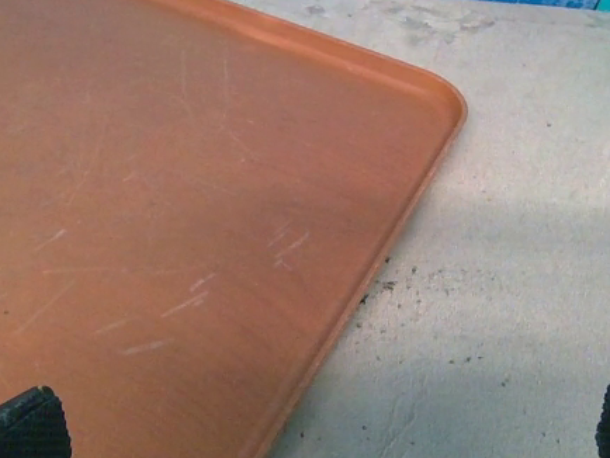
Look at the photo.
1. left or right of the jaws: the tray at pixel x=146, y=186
left
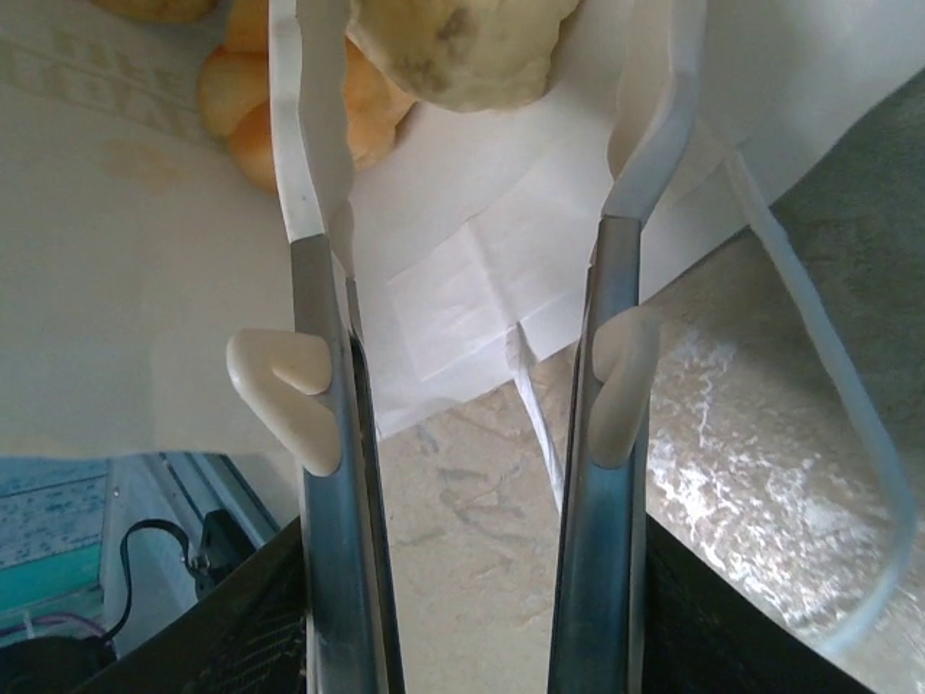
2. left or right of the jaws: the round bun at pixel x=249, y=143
left
